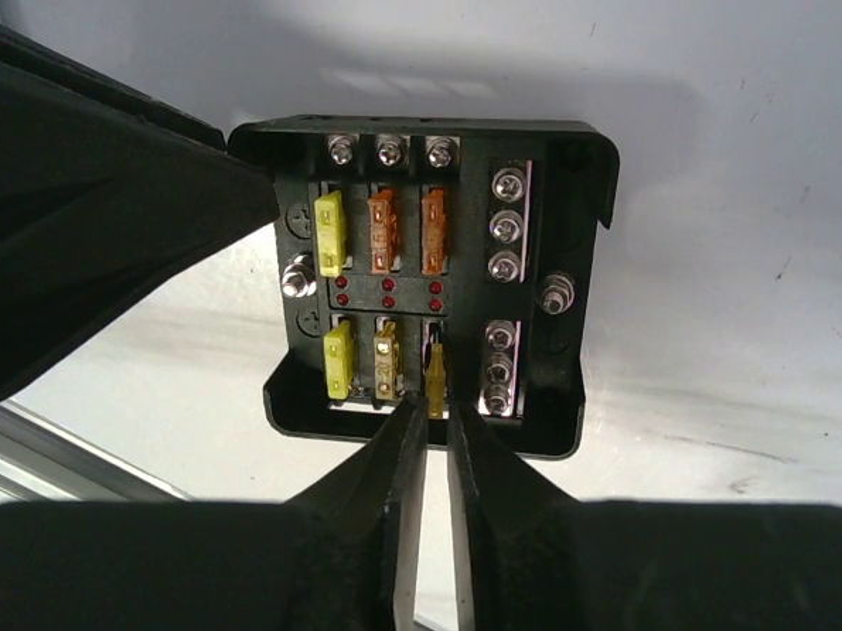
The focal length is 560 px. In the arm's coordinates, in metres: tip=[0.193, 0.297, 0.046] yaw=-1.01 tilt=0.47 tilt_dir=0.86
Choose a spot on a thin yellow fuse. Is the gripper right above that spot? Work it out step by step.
Thin yellow fuse: pixel (436, 379)
Where the gripper would land: (426, 410)
Offset right in the image ~ 0.002 m
Offset up in the image ~ 0.009 m
Image right, in the arm's axes = (cos(yaw), sin(yaw)) = (cos(-1.01), sin(-1.01)) = (0.532, -0.847)
Image up, in the arm's axes = (-sin(yaw), cos(yaw)) = (0.847, 0.532)
Move = offset right * image right + offset up * image up = 0.002 * (0.532, -0.847) + 0.009 * (0.847, 0.532) = (0.009, 0.003) m
New position = tip + move = (0.193, 0.297) + (0.009, 0.003) = (0.202, 0.300) m
Distance to move = sqrt(0.009**2 + 0.003**2) = 0.009 m
Lined up (within 0.02 m)? 0.009 < 0.02, so yes
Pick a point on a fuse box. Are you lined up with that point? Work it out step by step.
Fuse box: pixel (416, 130)
Where the gripper would land: (426, 410)
Offset right in the image ~ -0.001 m
Offset up in the image ~ 0.070 m
Image right, in the arm's axes = (cos(yaw), sin(yaw)) = (cos(-1.01), sin(-1.01)) = (0.532, -0.847)
Image up, in the arm's axes = (-sin(yaw), cos(yaw)) = (0.847, 0.532)
Move = offset right * image right + offset up * image up = -0.001 * (0.532, -0.847) + 0.070 * (0.847, 0.532) = (0.059, 0.038) m
New position = tip + move = (0.193, 0.297) + (0.059, 0.038) = (0.252, 0.335) m
Distance to move = sqrt(0.059**2 + 0.038**2) = 0.070 m
Lined up (within 0.02 m)? 0.070 >= 0.02, so no
